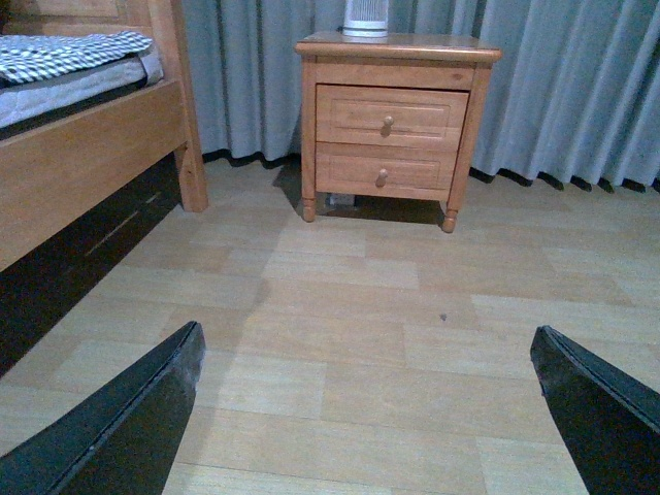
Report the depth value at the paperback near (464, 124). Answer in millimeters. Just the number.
can't see any paperback
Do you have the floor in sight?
yep
